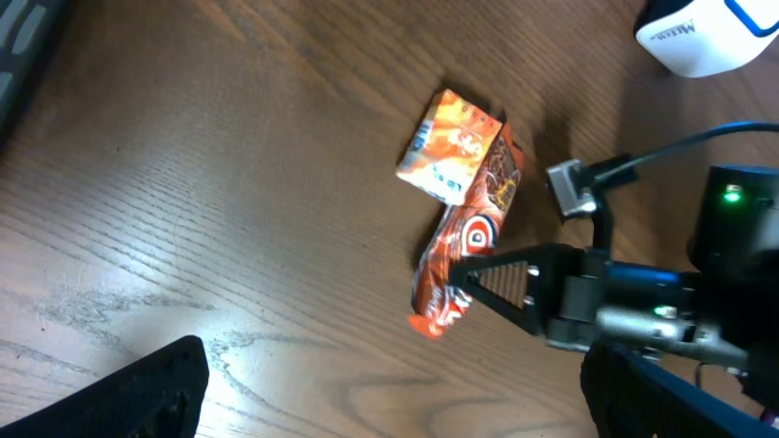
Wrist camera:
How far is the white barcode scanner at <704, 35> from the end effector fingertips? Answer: The straight-line distance between the gripper tips and the white barcode scanner at <704, 35> is 386 millimeters.
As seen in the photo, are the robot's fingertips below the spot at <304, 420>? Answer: No.
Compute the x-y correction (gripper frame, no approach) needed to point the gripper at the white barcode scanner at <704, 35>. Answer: In the gripper frame, pointing the fingers straight at the white barcode scanner at <704, 35> calls for a shift of 254 millimeters right and 67 millimeters up.
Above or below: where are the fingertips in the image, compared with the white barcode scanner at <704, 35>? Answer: In the image, the fingertips are below the white barcode scanner at <704, 35>.
